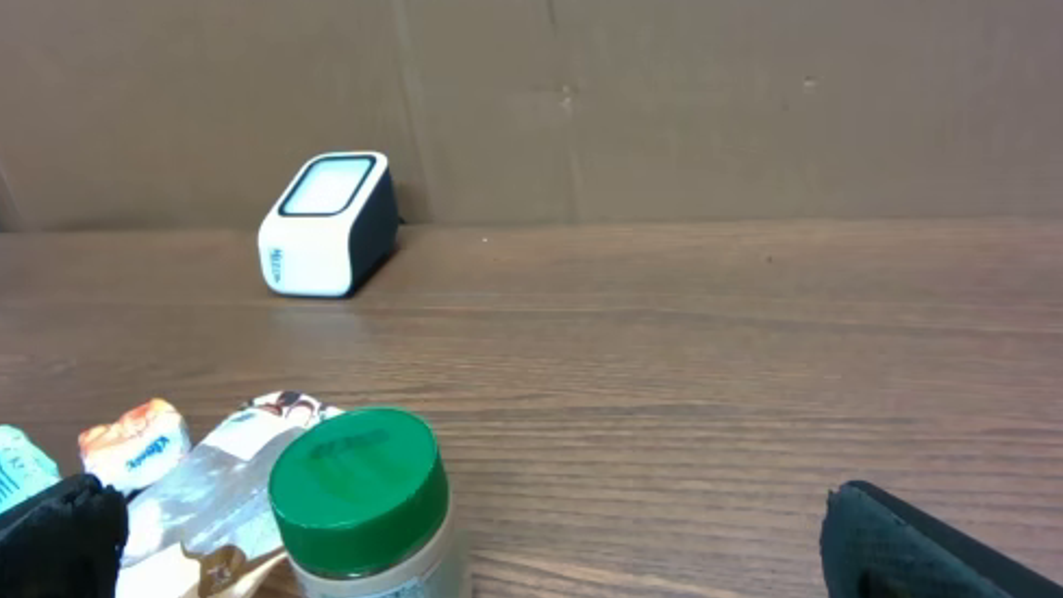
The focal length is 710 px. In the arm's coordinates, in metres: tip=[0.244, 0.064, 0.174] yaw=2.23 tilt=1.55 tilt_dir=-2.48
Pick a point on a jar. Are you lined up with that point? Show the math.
Jar: at (359, 488)
Going straight down, the gripper lands: below the picture
Gap right in the picture ≈ -0.063 m
Gap up in the picture ≈ 0.122 m
Picture right, in the arm's axes = (cos(yaw), sin(yaw)) = (cos(2.23), sin(2.23)) = (-0.612, 0.790)
Picture up, in the arm's axes = (-sin(yaw), cos(yaw)) = (-0.790, -0.612)
Move = gap right * picture right + gap up * picture up = -0.063 * (-0.612, 0.790) + 0.122 * (-0.790, -0.612) = (-0.058, -0.124) m
New position = tip + move = (0.244, 0.064) + (-0.058, -0.124) = (0.186, -0.060) m
Distance to move = sqrt((-0.058)^2 + (-0.124)^2) = 0.137 m
Lined up (within 0.02 m)? 0.137 >= 0.02, so no
